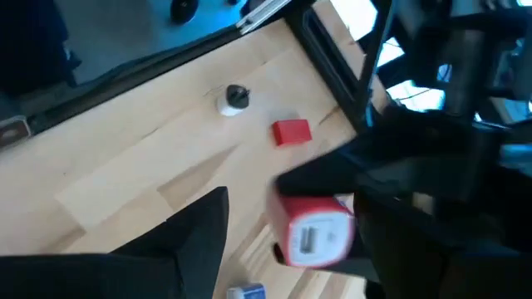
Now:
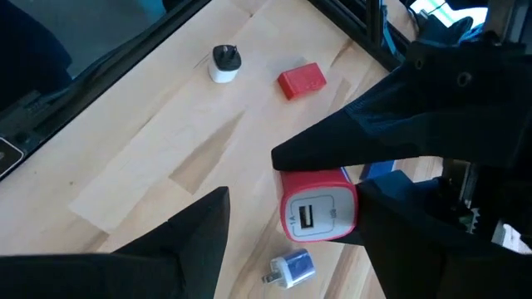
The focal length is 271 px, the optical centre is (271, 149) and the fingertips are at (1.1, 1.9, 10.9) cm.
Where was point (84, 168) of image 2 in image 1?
[80, 162]
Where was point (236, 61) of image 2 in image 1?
[244, 102]
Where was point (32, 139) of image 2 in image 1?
[40, 122]
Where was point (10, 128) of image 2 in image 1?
[30, 108]
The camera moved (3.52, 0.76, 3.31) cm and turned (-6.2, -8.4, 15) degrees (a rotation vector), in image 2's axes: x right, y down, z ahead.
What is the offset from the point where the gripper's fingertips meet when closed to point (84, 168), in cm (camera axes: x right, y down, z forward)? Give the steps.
Same point in image 1: (80, 162)
Lens distortion: small
Corrected for the turn = (80, 162) rotated by (6.2, 8.4, -15) degrees = (140, 173)
Shift in x = 140 - 84 = 56 px
Pixels from centre = 140 - 271 = -131 px
Depth = (focal length × move right - pixels from centre × move ahead) / shift = (271 × 3.52 - (-131) × 3.31) / 56 = (953.92 - (-433.61)) / 56 = 1387.53 / 56 = 24.8 cm
Right of the camera ≈ -17.4 cm
Down from the camera ≈ 1.7 cm
Offset = (right, down, depth) - fingertips = (-17.4, 1.7, 24.8) - (1.1, 1.9, 10.9) = (-18.5, -0.2, 13.9) cm
Would the fingertips close on that exact spot? no
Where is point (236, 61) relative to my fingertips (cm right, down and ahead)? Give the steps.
Same point in image 1: (244, 102)
Lens distortion: small
Corrected for the turn = (244, 102) rotated by (6.2, 8.4, -15) degrees = (268, 75)
Shift in x = 268 - 236 = 32 px
Pixels from centre = 268 - 271 = -3 px
Depth = (focal length × move right - pixels from centre × move ahead) / shift = (271 × 3.52 - (-3) × 3.31) / 32 = (953.92 - (-9.93)) / 32 = 963.85 / 32 = 30.1 cm
Right of the camera = (x - centre x) × depth / focal length = (236 - 271) × 30.1 / 271 = -3.9 cm
Down from the camera = (y - centre y) × depth / focal length = (61 - 149) × 30.1 / 271 = -9.8 cm
Offset = (right, down, depth) - fingertips = (-3.9, -9.8, 30.1) - (1.1, 1.9, 10.9) = (-5.0, -11.7, 19.2) cm
Would the fingertips close on that exact spot? no
